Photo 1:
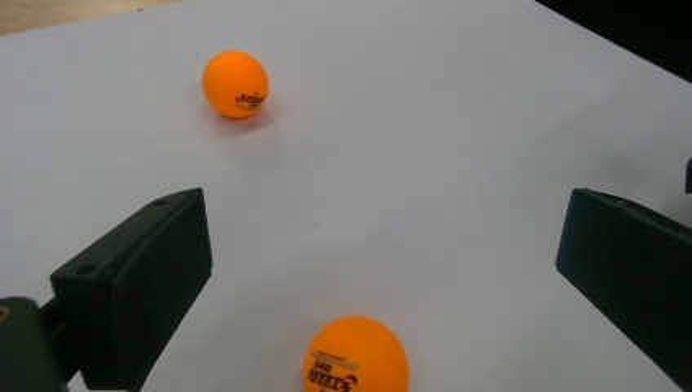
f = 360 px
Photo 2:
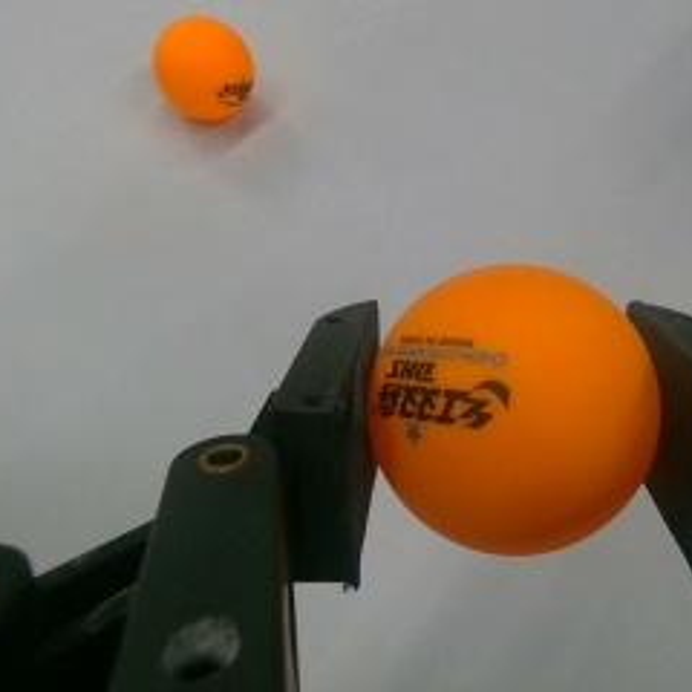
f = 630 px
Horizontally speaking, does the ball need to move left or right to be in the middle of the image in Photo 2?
Left.
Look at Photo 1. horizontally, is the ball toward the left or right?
Left.
